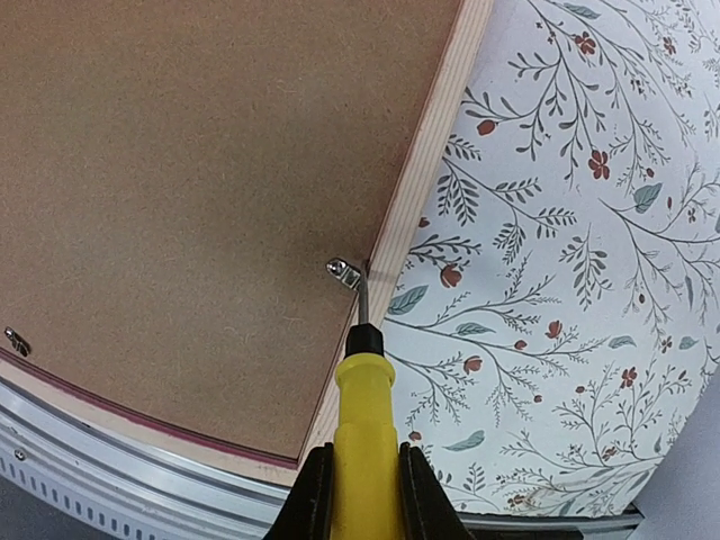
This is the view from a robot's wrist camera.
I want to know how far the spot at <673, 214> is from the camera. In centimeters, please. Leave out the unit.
20.9
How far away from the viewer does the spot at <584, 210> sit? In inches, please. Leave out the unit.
7.8
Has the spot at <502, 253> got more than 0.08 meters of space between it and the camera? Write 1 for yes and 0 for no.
1
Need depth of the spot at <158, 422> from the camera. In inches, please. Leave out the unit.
7.2
